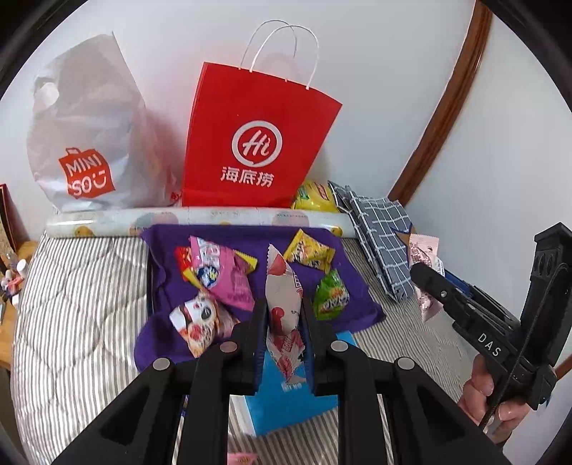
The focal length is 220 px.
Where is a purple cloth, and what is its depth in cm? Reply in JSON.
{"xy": [157, 339], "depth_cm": 18.9}
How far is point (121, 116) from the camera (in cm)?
18.8
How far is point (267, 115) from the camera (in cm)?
29.7
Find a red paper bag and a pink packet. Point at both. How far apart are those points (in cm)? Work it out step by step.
Red paper bag: at (259, 130), depth ≈ 31.3 cm
Pink packet: at (219, 270), depth ≈ 25.3 cm
Difference in the image plane ≈ 21.8 cm
Depth difference = 31.3 − 25.3 = 6.0 cm
Distance = √(difference in the image plane² + depth difference²) = √(21.8² + 6.0²) = 22.6 cm
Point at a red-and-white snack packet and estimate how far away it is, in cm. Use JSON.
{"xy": [285, 344], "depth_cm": 11.3}
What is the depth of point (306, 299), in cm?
11.7
